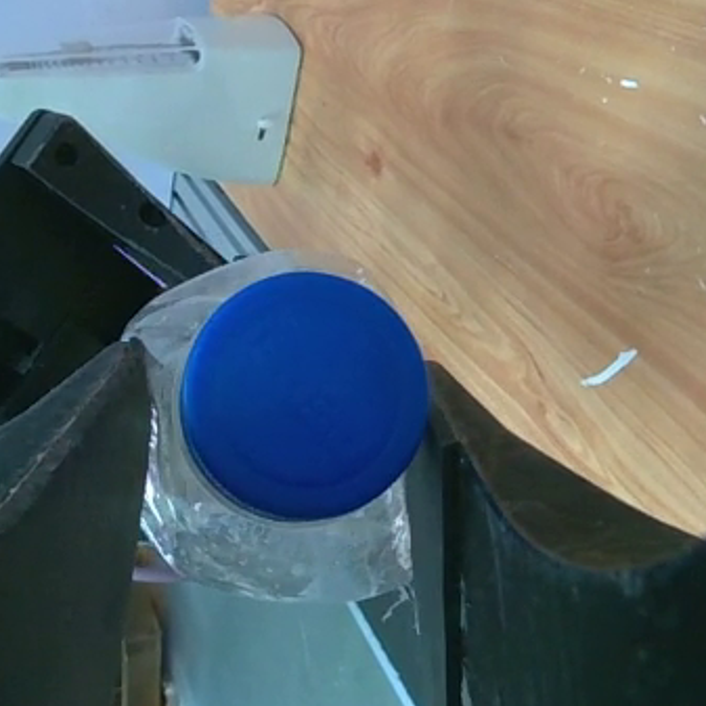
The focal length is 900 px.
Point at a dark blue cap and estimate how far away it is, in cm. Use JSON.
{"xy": [306, 373], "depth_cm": 11.2}
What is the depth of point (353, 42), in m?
0.529
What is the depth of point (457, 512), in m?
0.095
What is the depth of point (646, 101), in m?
0.319
